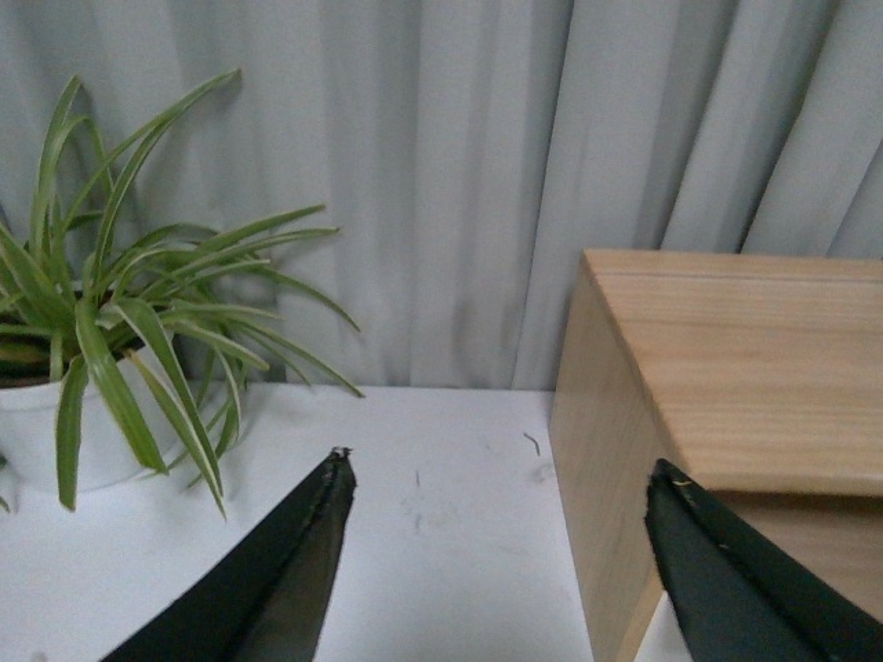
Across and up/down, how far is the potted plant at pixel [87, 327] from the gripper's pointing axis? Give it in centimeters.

26.7 cm left; 12.3 cm down

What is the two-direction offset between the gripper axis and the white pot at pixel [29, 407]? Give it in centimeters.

31.9 cm left; 18.1 cm down

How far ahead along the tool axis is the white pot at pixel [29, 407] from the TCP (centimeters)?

about 25.4 cm

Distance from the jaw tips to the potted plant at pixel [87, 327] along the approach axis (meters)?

about 0.273 m

